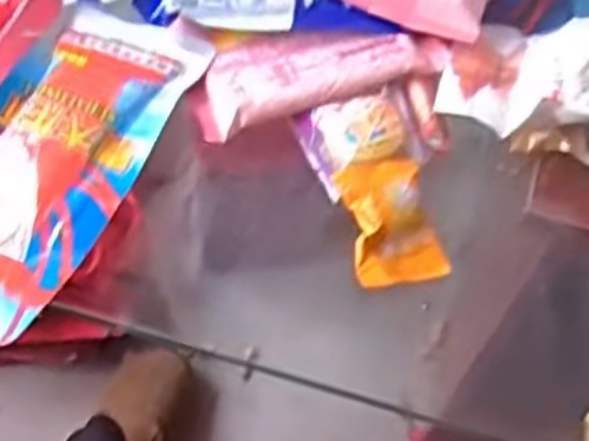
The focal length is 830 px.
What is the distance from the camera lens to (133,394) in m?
0.827

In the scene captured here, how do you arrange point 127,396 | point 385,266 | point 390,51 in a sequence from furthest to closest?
point 127,396
point 390,51
point 385,266

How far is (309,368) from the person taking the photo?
889 millimetres

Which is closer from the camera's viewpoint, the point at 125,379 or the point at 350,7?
the point at 350,7

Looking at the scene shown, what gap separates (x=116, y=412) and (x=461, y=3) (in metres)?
0.552

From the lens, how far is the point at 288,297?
90.3cm

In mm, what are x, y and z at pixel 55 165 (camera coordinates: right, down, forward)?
(-119, -27, 417)

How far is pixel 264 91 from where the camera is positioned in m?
0.442

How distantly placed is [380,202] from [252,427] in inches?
20.47

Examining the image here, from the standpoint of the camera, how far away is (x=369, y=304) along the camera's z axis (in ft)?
2.967

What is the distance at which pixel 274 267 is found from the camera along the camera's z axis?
0.902 m

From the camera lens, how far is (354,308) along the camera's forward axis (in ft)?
2.964

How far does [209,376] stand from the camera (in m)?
0.863

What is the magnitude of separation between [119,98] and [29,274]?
4.10 inches

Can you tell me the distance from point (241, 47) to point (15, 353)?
529 millimetres

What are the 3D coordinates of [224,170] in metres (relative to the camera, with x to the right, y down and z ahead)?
(-0.074, -0.051, 0.885)

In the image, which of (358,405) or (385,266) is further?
(358,405)

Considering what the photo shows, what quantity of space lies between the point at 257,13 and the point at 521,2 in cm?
15.3

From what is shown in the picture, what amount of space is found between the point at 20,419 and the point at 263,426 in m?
0.268

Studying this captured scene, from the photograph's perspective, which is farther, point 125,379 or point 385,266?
point 125,379

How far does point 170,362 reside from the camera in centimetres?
84.1

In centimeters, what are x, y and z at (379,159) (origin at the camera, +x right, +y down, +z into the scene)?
(4.3, -3.0, 42.9)

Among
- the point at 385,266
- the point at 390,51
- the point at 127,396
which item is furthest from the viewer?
the point at 127,396
